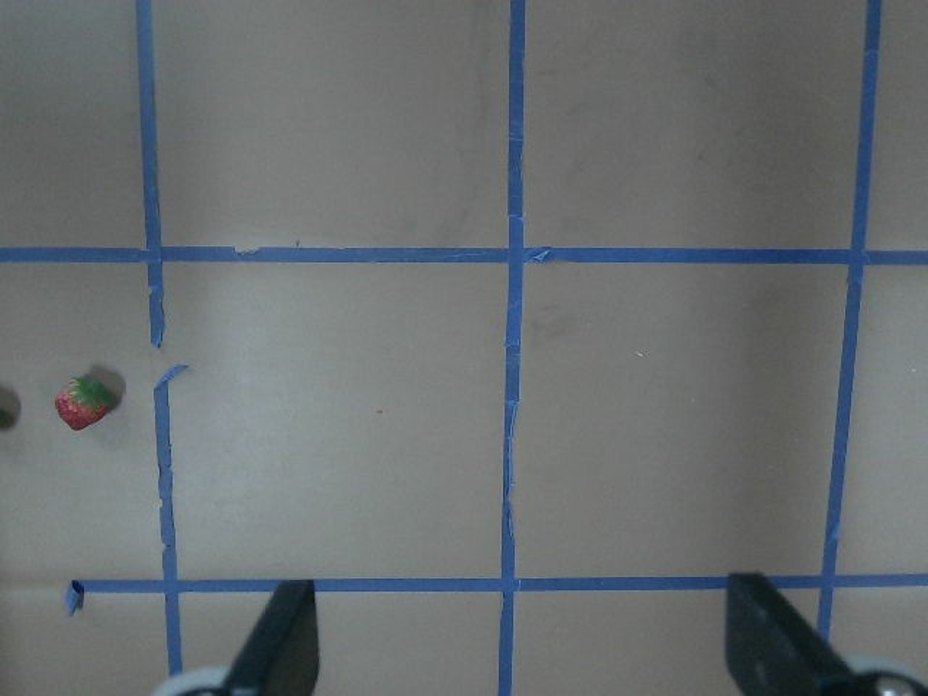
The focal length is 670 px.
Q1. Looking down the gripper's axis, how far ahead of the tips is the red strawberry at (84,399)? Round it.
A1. ~11 inches

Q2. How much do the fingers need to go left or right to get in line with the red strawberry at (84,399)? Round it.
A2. left by 10 inches

